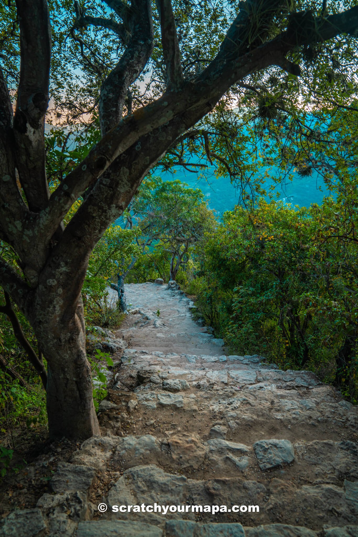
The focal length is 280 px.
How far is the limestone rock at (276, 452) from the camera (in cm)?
245.3
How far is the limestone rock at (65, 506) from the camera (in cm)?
182.1
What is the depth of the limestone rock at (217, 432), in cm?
274.8
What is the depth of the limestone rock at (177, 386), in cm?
363.3
